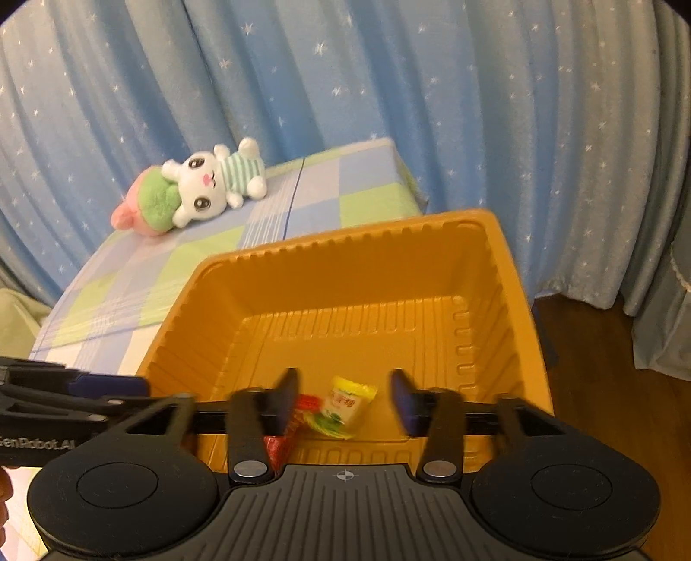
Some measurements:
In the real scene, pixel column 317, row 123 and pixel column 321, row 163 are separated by 14.8 cm, point to point.
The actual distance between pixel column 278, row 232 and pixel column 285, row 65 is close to 44.9 cm.
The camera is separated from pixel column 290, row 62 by 55.5 cm.
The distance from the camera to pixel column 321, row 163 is 55.8 cm.
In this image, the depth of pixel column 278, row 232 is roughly 41.5 cm.
